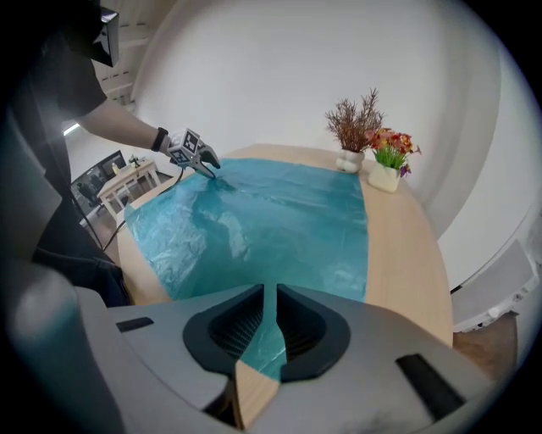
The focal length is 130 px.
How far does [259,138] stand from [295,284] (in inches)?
42.36

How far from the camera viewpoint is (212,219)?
273mm

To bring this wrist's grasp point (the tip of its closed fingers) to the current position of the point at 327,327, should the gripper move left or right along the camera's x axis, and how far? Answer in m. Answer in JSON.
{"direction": "right", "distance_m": 0.033}

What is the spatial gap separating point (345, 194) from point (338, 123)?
28.7 centimetres

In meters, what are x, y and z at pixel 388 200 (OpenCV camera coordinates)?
(0.340, -0.054, 0.293)

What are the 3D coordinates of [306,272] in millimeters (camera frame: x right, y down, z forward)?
(51, 76, 171)

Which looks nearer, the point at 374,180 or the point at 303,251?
the point at 303,251

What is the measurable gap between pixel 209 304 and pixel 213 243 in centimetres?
17.1

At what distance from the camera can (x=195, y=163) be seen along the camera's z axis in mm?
365

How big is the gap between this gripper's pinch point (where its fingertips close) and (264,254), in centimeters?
9.2

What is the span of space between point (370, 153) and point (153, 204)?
106.5 cm

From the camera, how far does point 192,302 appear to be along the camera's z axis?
6.4 centimetres

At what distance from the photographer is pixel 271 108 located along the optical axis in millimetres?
740

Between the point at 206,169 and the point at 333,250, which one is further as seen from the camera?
the point at 206,169

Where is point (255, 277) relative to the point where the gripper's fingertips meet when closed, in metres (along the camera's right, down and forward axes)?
(-0.016, 0.030, 0.064)

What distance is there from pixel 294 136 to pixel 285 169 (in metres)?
0.499

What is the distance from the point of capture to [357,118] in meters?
0.307

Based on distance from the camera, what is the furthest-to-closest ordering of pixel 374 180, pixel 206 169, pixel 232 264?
pixel 206 169, pixel 374 180, pixel 232 264

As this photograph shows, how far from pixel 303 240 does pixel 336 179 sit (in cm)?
29.9

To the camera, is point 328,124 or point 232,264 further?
point 328,124

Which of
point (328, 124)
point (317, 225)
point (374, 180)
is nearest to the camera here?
point (317, 225)

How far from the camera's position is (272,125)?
0.813m

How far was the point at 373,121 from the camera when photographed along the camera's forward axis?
0.291m

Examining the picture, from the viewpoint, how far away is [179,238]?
0.773 ft

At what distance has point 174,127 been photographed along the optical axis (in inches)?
57.87

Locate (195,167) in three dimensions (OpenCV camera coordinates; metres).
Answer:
(-0.257, -0.174, 0.376)

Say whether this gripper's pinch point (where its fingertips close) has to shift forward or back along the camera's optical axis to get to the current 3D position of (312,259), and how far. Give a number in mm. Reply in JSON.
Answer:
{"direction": "forward", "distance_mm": 78}
